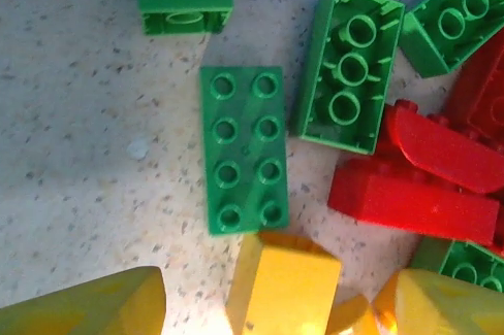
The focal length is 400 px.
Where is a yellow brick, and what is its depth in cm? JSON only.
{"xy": [286, 276], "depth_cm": 14.4}
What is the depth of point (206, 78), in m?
0.148
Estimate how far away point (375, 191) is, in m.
0.153
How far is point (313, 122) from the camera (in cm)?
16.6
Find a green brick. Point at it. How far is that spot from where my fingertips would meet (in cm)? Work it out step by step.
Where the fingertips would meet: at (279, 290), depth ≈ 9.3 cm
Green brick: at (243, 97), depth ≈ 15.1 cm
Forward = object depth - fingertip depth = 15.1 - 9.3 = 5.8 cm
Right of the fingertips ≈ -1.3 cm
Down from the fingertips ≈ -5.1 cm
Distance = √(forward² + right² + down²) = √(5.8² + (-1.3)² + (-5.1)²) = 7.8 cm
